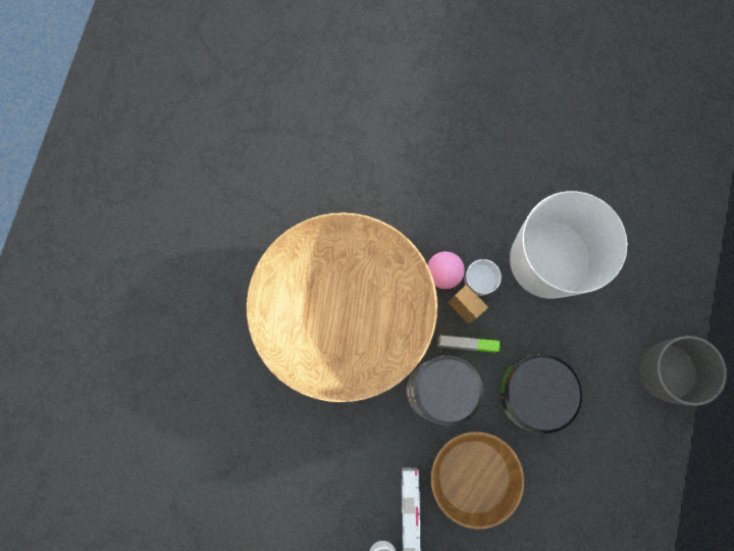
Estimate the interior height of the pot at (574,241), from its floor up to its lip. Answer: about 3in
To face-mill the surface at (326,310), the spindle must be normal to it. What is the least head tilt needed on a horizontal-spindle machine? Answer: about 90 degrees
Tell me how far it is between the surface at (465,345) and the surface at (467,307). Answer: about 2in
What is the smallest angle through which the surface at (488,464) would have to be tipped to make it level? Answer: about 0 degrees
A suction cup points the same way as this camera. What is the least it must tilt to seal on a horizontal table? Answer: about 11 degrees
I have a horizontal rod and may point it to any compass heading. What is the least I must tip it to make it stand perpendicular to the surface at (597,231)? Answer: about 5 degrees
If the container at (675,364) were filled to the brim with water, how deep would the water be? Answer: about 2in
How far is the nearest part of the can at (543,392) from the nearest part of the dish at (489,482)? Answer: about 1in
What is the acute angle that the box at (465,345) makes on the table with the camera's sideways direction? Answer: about 5 degrees
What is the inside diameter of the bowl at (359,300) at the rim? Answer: about 8in
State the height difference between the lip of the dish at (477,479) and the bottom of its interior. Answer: about 1in
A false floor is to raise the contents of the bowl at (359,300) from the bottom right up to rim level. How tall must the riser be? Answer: about 3in
